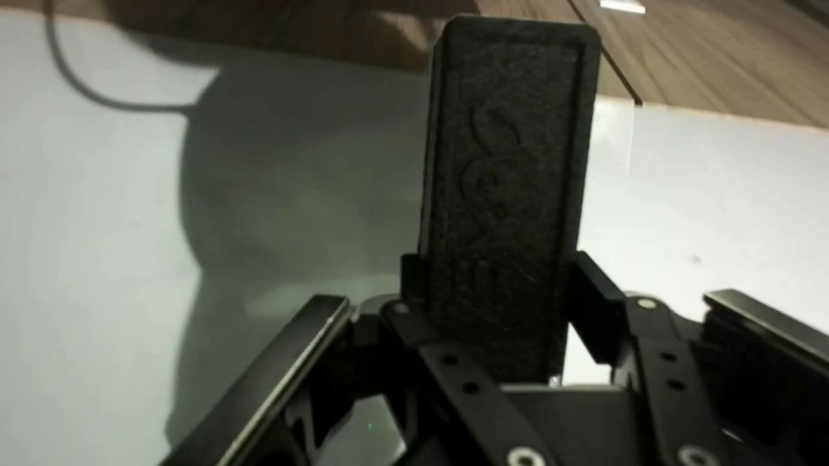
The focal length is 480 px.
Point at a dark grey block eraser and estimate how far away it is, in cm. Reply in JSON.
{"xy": [511, 162], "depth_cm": 14.9}
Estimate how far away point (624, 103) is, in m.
0.542
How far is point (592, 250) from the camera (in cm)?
35.2
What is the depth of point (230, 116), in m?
0.412
